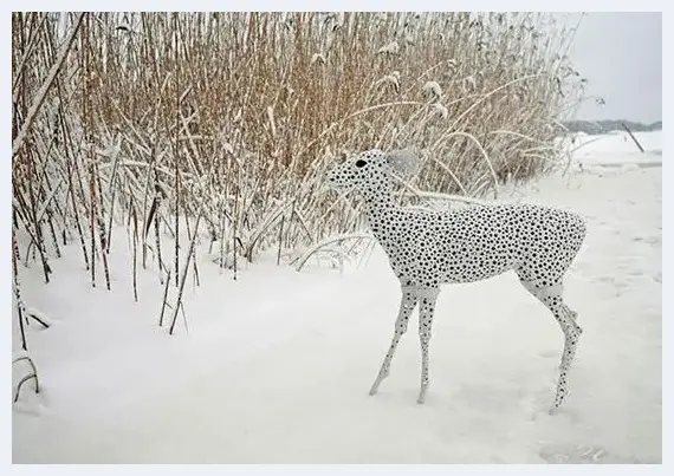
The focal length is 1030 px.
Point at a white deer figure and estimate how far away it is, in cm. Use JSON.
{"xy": [462, 252], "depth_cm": 372.0}
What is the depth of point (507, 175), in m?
4.617
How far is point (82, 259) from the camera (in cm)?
405.8
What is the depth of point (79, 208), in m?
4.123
